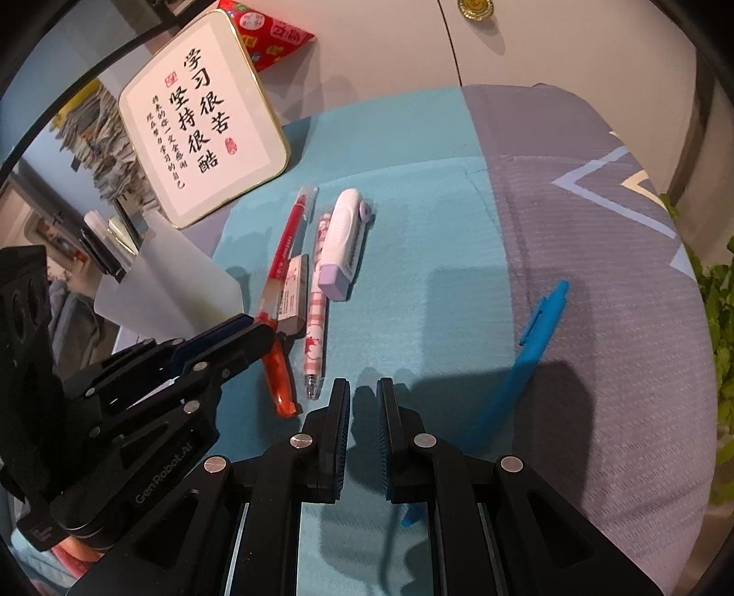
**Question:** Give the pixel coordinates of the blue pen.
**Answer:** (537,339)

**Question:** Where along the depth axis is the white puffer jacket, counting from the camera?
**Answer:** I can't find the white puffer jacket in this picture.

